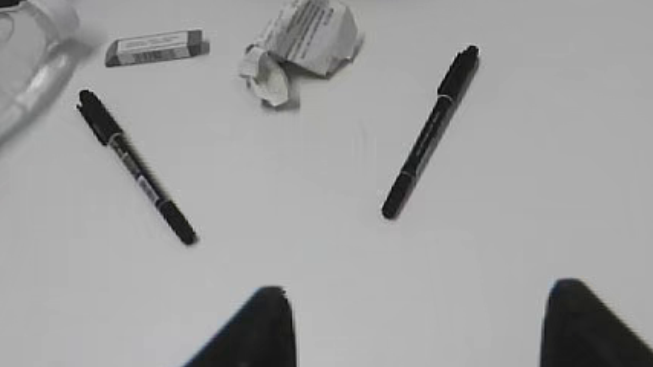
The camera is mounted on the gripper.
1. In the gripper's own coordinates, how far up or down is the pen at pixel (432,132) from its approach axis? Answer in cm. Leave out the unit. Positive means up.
-7.9
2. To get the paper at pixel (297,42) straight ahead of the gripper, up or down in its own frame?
down
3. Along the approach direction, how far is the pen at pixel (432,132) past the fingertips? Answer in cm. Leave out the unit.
31.1
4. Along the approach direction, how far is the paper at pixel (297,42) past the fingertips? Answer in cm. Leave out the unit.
36.1
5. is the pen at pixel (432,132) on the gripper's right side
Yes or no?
Yes.
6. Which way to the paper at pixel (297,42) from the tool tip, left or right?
left
